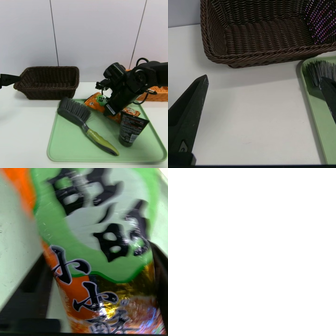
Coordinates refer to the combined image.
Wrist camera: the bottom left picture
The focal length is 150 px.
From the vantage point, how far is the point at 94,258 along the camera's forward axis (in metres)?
0.074

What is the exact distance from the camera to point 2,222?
11.9 centimetres

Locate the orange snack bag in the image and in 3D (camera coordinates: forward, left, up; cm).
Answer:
(95, 245), at (7.2, -0.6, 0.3)

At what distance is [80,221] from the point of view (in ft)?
0.227

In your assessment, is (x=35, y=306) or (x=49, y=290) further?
(x=49, y=290)

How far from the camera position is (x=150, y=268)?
3.18 inches

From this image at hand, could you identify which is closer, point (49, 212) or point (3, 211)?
point (49, 212)

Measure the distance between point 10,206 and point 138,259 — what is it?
10.1 centimetres

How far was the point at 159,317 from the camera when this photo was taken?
8.8 centimetres

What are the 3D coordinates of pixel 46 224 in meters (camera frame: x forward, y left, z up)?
(0.072, 0.018, 0.013)

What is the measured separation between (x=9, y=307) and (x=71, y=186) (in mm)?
60

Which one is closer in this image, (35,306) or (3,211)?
(35,306)

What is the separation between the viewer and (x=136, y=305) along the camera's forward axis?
0.269 feet

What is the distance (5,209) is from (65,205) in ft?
0.236

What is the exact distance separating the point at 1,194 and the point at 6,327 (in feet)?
0.311

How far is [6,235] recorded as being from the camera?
0.123 m

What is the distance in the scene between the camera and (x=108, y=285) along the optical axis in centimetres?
7.8

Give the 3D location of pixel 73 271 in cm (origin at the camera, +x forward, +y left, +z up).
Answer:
(7.8, 0.6, -1.0)
